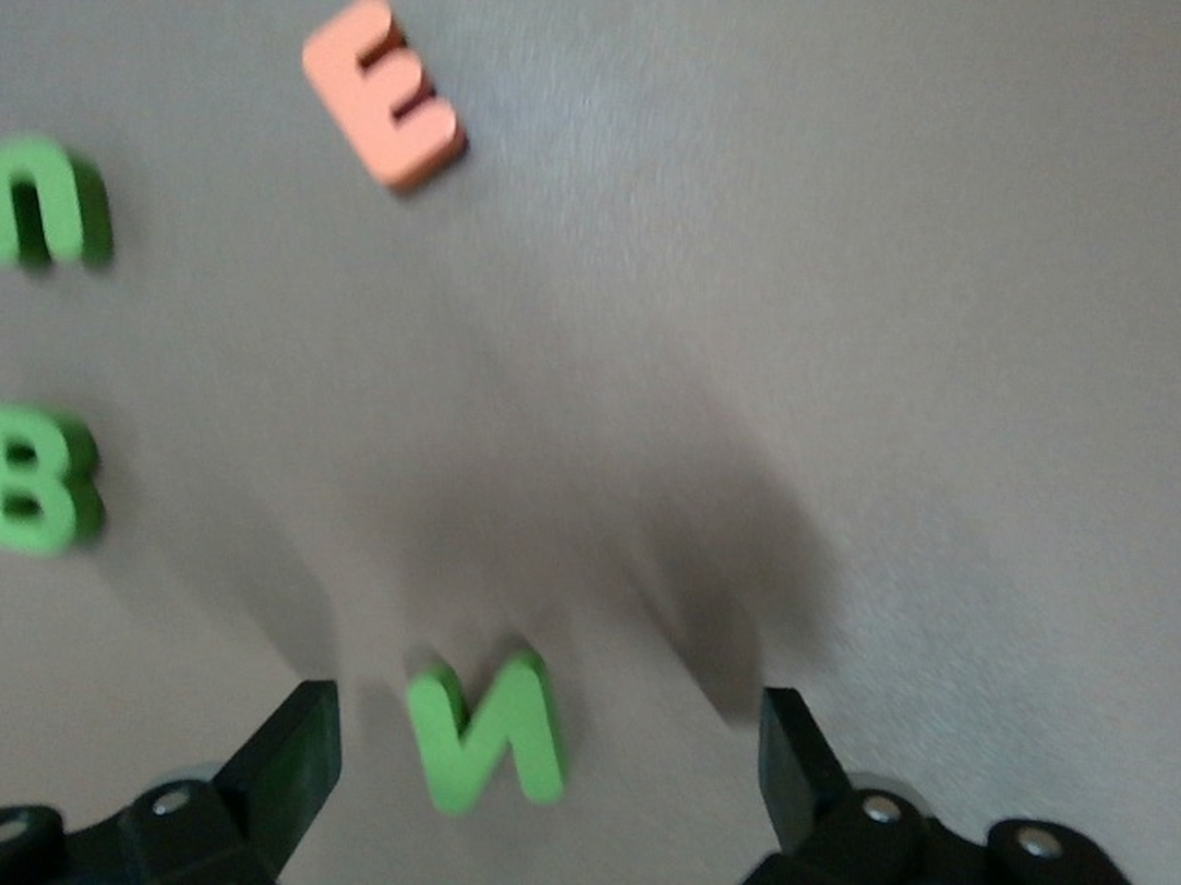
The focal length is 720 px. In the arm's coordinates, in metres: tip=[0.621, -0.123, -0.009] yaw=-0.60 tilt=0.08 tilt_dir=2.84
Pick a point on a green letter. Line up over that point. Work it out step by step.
Green letter: pixel (513, 719)
Spot straight below the gripper: (551, 720)
Offset right in the picture ≈ -0.006 m
Offset up in the picture ≈ 0.005 m
Picture right, in the arm's axes = (cos(yaw), sin(yaw)) = (cos(-0.60), sin(-0.60)) = (0.825, -0.565)
Picture up, in the arm's axes = (-sin(yaw), cos(yaw)) = (0.565, 0.825)
Move = offset right * picture right + offset up * picture up = -0.006 * (0.825, -0.565) + 0.005 * (0.565, 0.825) = (-0.002, 0.008) m
Goal = tip + move = (0.621, -0.123) + (-0.002, 0.008) = (0.619, -0.115) m
Length of the move = sqrt((-0.002)^2 + 0.008^2) = 0.008 m
Lined up already (within 0.02 m)? 0.008 < 0.02, so yes
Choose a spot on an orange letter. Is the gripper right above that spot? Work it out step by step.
Orange letter: pixel (371, 82)
Spot straight below the gripper: (551, 720)
Offset right in the picture ≈ -0.031 m
Offset up in the picture ≈ 0.137 m
Picture right, in the arm's axes = (cos(yaw), sin(yaw)) = (cos(-0.60), sin(-0.60)) = (0.825, -0.565)
Picture up, in the arm's axes = (-sin(yaw), cos(yaw)) = (0.565, 0.825)
Move = offset right * picture right + offset up * picture up = -0.031 * (0.825, -0.565) + 0.137 * (0.565, 0.825) = (0.052, 0.131) m
Goal = tip + move = (0.621, -0.123) + (0.052, 0.131) = (0.673, 0.008) m
Length of the move = sqrt(0.052^2 + 0.131^2) = 0.141 m
Lined up (within 0.02 m)? 0.141 >= 0.02, so no
